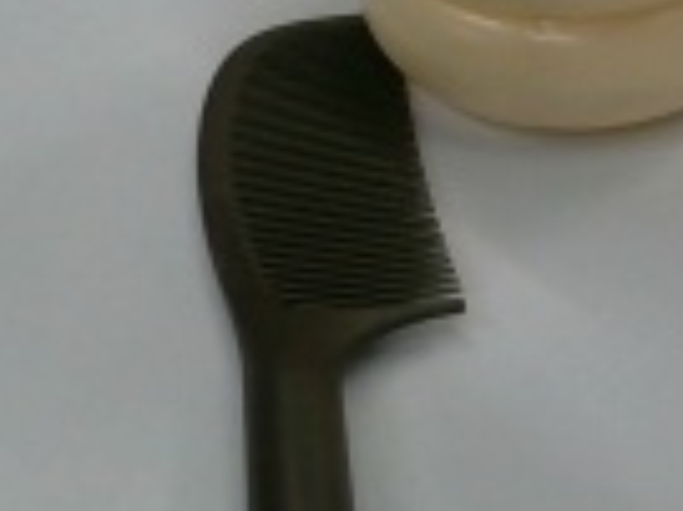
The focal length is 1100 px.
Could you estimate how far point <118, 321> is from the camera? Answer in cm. About 23.6 cm
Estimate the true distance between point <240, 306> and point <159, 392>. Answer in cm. About 2.4 cm
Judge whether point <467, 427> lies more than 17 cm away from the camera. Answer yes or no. Yes
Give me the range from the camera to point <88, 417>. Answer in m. About 0.220 m
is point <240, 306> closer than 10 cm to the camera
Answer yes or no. No
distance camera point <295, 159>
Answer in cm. About 25.1 cm
